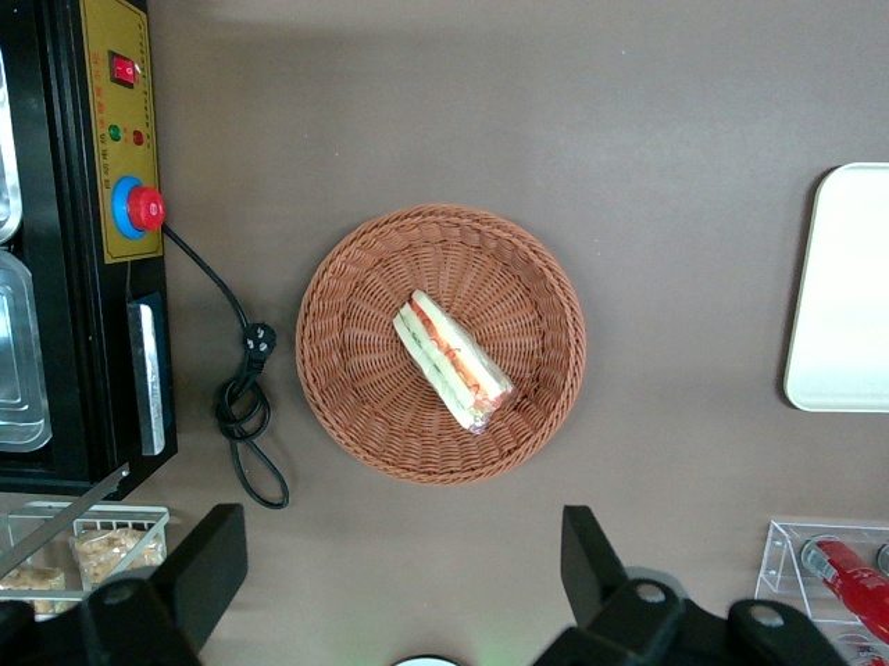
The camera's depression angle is 77°.
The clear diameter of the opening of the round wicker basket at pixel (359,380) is 27.4 centimeters.
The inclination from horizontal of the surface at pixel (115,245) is 89°.
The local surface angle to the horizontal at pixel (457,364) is 42°.
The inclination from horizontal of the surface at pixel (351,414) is 54°.
